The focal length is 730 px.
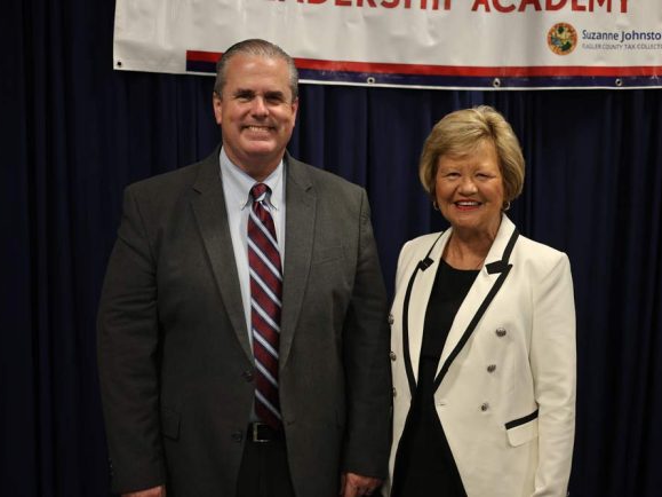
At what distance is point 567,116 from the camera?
106 inches

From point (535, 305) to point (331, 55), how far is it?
1.17m

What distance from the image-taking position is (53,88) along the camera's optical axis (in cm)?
237

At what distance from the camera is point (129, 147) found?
8.13ft

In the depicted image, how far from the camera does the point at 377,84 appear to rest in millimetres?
2528

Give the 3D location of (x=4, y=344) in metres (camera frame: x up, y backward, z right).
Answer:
(-0.31, -2.40, -1.08)

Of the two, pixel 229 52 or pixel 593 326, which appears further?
pixel 593 326

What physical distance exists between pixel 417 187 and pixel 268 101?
984 mm

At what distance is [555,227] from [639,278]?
37 cm

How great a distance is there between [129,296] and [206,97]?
3.15ft

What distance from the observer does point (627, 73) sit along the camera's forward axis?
259 cm

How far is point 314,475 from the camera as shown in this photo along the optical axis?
184 centimetres

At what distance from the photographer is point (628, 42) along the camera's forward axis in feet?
8.47

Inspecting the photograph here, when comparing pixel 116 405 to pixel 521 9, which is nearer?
pixel 116 405

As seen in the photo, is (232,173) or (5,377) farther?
(5,377)

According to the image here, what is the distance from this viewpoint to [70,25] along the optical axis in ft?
7.82

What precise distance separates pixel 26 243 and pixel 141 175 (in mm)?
430

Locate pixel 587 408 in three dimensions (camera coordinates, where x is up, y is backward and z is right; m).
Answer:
(-0.59, -2.75, 0.95)

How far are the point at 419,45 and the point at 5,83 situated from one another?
1376 mm

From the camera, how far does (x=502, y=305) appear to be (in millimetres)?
1775

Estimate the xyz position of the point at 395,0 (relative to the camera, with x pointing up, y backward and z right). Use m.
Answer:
(0.84, -2.50, 0.22)
